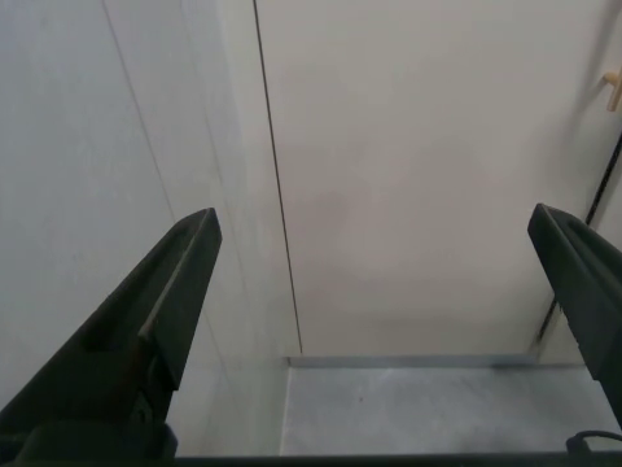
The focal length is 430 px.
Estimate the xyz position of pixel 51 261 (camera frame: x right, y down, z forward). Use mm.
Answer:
(-99, 11, 169)

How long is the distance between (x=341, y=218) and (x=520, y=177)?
22.1 centimetres

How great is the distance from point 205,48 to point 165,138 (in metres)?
0.127

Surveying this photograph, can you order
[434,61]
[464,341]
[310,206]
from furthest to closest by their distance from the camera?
[464,341] > [310,206] > [434,61]

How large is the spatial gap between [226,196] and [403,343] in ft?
1.449

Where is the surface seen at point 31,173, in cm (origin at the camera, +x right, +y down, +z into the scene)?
(-9.9, -2.1, 15.8)

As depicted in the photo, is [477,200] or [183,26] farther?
[477,200]

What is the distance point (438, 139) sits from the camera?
17.96 inches

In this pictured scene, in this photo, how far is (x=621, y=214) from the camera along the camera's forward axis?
50.3 centimetres

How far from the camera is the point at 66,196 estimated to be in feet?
0.581

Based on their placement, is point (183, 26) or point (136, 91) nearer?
point (136, 91)

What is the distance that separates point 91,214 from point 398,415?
0.675 meters

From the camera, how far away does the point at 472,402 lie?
726 millimetres

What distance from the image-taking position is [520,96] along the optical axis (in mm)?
421

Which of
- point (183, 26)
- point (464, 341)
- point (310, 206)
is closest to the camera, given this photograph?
point (183, 26)

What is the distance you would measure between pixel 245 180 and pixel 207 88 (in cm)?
15.0

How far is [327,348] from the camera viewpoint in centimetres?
72.2

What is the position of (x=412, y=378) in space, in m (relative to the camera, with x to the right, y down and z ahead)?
(0.191, 0.270, 0.768)

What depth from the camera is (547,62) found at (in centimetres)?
39.7

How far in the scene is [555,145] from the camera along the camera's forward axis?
1.488ft

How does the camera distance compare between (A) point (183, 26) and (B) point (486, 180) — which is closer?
(A) point (183, 26)

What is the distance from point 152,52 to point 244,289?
0.935ft

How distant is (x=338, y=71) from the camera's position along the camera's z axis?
16.30 inches
